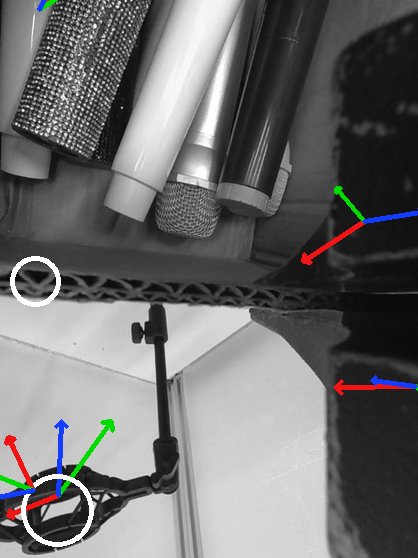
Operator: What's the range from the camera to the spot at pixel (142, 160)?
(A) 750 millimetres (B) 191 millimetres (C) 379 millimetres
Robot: (B)
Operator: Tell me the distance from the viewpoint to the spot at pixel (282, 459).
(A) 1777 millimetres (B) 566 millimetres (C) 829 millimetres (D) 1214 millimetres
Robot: (B)
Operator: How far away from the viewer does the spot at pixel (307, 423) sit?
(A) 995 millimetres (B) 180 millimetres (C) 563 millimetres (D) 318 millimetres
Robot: (C)
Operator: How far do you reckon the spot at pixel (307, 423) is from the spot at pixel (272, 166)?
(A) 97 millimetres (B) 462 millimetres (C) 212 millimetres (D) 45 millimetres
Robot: (B)
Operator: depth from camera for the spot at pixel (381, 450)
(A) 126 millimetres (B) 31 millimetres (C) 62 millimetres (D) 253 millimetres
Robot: (B)
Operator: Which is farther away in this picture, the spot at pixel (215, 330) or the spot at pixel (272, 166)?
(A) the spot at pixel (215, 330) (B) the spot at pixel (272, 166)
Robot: (A)
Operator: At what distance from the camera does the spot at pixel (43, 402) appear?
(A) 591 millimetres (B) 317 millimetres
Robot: (A)
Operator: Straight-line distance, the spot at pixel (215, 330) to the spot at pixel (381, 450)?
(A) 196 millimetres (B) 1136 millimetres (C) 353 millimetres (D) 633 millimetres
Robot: (D)
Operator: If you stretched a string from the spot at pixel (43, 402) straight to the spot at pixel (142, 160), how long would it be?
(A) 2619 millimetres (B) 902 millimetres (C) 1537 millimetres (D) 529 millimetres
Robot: (D)
